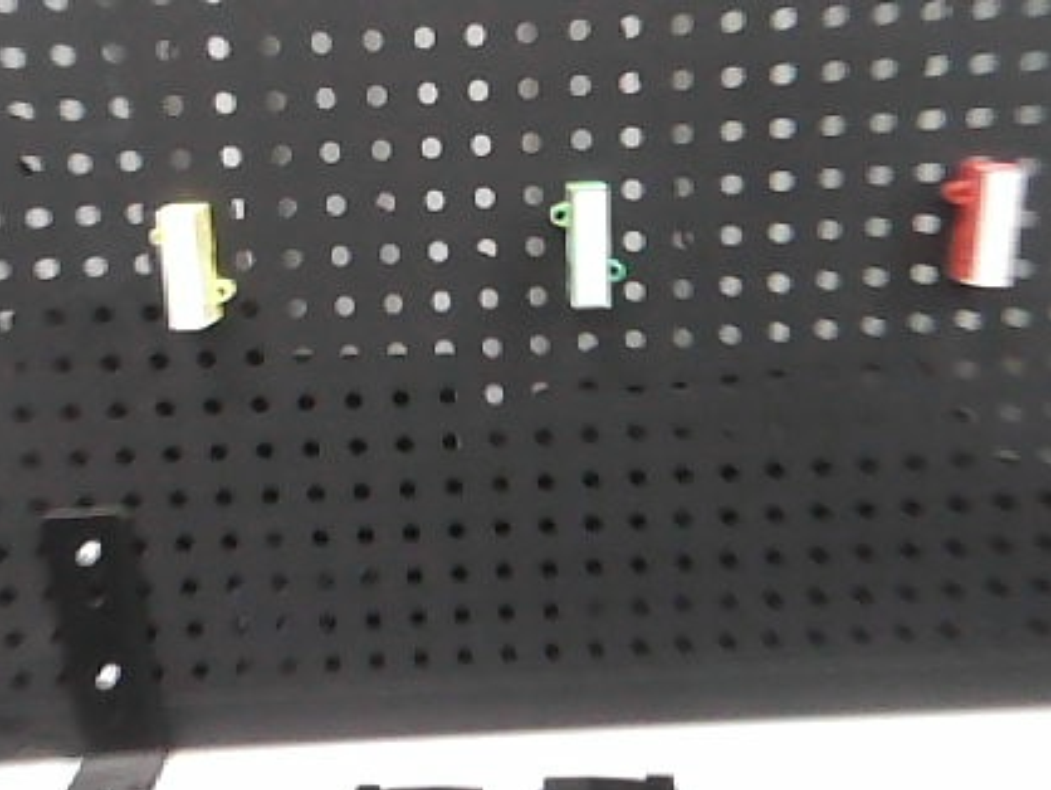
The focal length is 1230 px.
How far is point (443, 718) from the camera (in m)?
0.454
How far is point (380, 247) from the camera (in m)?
0.407
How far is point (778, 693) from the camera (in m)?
0.455
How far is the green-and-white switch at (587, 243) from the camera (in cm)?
39.1
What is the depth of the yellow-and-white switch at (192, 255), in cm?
37.2
